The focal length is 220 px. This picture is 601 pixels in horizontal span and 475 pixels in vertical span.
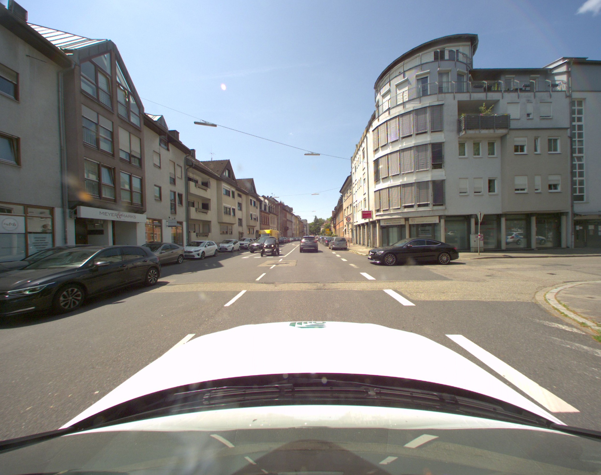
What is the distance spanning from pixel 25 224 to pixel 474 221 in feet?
95.6

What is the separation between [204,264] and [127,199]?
714 cm

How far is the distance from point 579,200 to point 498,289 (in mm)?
21590

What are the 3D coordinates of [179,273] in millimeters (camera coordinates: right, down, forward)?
(-5744, 1688, 10301)

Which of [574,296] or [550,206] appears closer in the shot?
[574,296]

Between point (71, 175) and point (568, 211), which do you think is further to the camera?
point (568, 211)

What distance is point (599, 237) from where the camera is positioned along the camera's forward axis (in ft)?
56.7

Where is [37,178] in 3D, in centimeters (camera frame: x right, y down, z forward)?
(-1235, -265, 1040)

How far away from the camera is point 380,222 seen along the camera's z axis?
20.4m

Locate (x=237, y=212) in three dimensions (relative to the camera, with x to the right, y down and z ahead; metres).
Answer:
(-11.43, -4.04, 38.26)

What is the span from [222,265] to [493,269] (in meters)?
13.3

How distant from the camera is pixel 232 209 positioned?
34520 mm

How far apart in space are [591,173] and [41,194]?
34.7 m

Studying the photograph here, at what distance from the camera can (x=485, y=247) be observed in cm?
1650

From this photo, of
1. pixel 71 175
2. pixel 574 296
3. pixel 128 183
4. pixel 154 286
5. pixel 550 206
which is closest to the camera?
pixel 574 296

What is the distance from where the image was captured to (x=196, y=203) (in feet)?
91.3

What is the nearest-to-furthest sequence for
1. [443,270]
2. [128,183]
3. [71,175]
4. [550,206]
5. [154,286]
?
[154,286] < [443,270] < [71,175] < [128,183] < [550,206]

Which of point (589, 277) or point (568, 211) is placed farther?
point (568, 211)

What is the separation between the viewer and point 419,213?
17.3 m

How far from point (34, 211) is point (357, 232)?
99.6ft

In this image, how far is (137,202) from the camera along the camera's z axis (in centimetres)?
1603

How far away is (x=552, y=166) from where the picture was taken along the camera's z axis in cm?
1642

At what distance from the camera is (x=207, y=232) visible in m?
29.1
